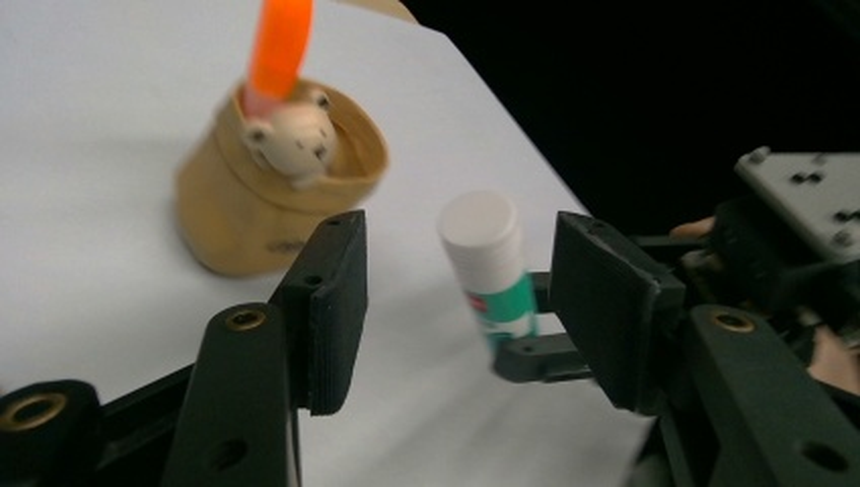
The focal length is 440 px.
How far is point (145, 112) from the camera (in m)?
0.243
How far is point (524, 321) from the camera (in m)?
0.174
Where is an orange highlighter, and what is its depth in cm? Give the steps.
Pixel: (264, 88)
Edge pixels: (252, 52), (299, 63)
Apparent span = √((299 - 252)² + (63 - 52)²) = 48 px
True span ≈ 1.7 cm
Distance from the camera = focal length · true span / apparent span = 440 · 1.7 / 48 = 15.6 cm
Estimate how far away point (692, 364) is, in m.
0.063
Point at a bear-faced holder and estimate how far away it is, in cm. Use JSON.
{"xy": [252, 207], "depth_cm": 18.4}
